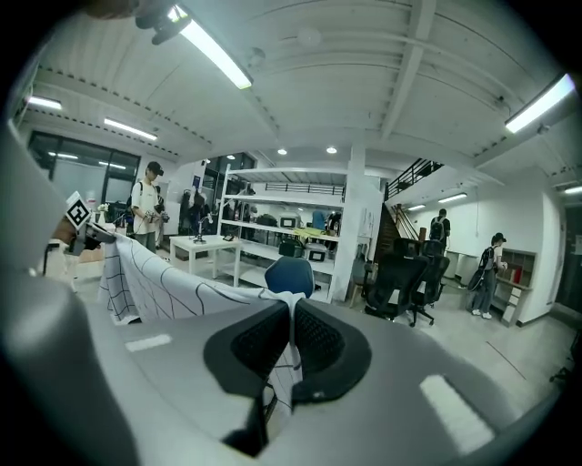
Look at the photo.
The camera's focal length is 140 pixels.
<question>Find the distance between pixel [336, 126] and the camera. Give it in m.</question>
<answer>1.935 meters</answer>
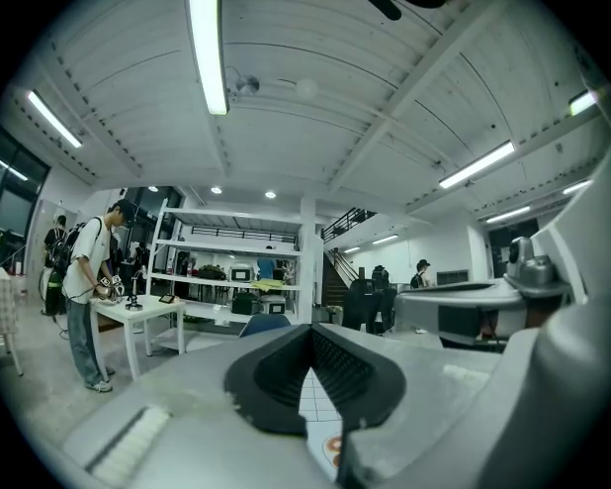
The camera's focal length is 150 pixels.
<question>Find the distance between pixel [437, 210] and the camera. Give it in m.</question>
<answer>2.860 meters</answer>
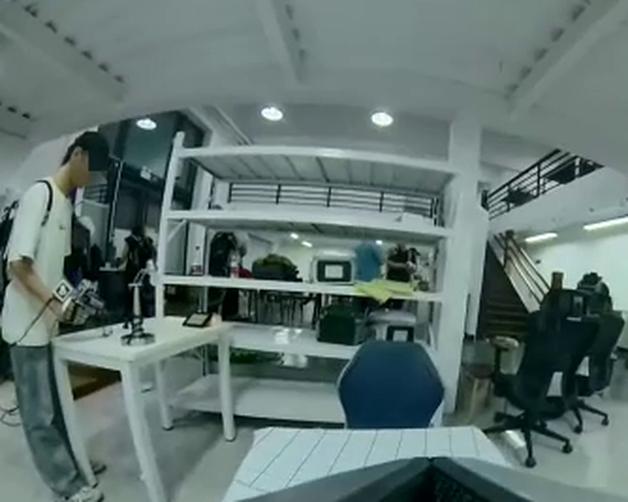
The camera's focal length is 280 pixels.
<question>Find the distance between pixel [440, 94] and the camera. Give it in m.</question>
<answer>2.181 meters</answer>
